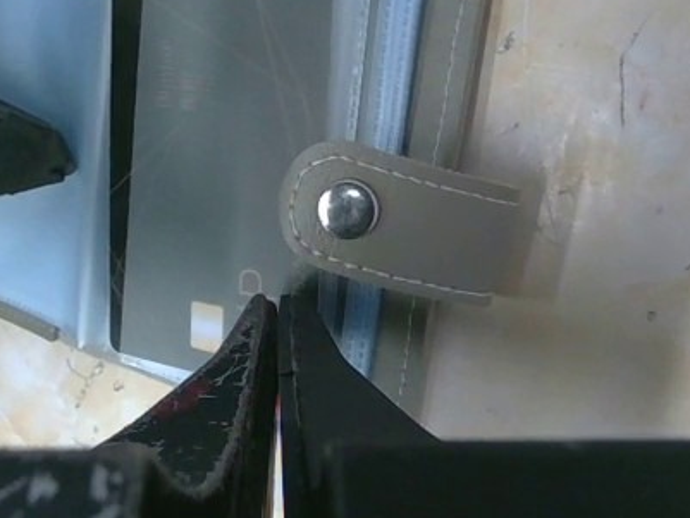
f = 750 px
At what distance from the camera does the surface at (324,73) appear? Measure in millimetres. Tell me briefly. 143 mm, roughly.
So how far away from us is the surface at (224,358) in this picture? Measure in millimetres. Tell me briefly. It's roughly 108 mm from the lens.
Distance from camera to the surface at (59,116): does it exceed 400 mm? nope
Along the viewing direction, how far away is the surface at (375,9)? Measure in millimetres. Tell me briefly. The depth is 137 mm.
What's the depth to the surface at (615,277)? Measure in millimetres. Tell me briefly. That's 132 mm.
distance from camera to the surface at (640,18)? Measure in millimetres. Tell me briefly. Its depth is about 124 mm.
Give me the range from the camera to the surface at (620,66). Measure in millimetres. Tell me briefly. 127 mm from the camera.
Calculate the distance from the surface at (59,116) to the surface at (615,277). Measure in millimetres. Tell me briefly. ~134 mm
